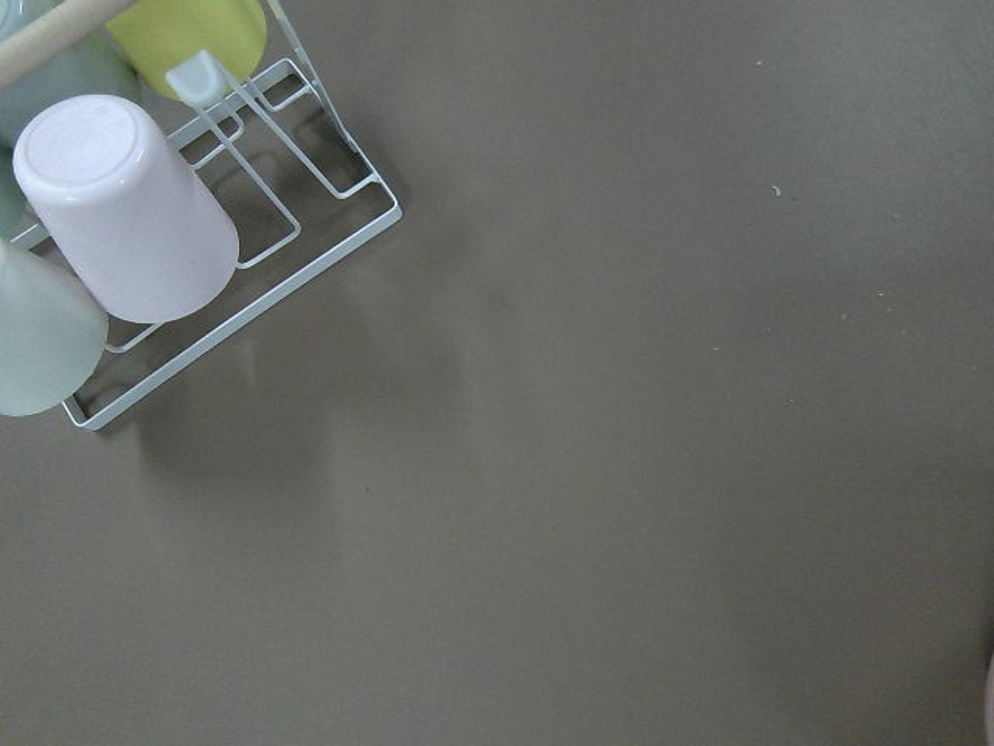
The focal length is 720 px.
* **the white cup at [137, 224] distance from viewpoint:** 0.301 m.
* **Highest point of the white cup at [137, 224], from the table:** 0.162 m.
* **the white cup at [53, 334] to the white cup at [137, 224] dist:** 0.071 m.
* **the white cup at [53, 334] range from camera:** 0.325 m.
